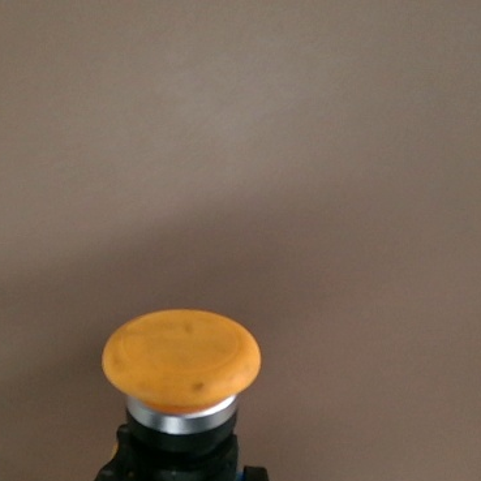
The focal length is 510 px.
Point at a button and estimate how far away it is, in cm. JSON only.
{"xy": [179, 359], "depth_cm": 12.4}
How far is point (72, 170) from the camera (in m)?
0.399
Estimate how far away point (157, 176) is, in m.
0.404
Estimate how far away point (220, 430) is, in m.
0.131
